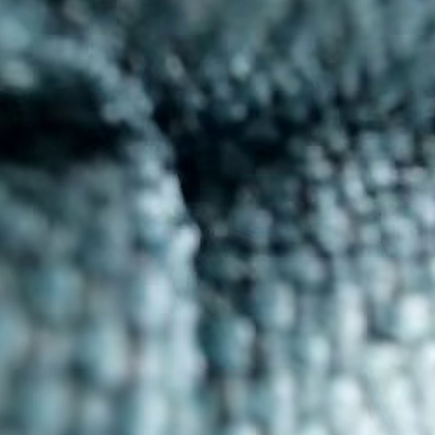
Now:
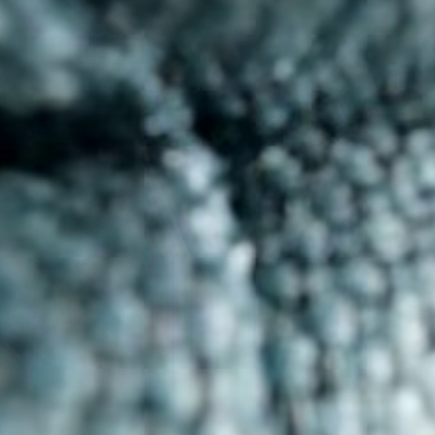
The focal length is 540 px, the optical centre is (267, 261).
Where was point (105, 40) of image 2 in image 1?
on the gripper
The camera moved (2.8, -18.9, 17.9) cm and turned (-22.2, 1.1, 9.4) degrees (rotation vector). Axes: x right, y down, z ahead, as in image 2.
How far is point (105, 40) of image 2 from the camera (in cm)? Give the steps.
Same point in image 1: it moves with the camera, so can't triangulate
Estimated depth ~ 4.2 cm
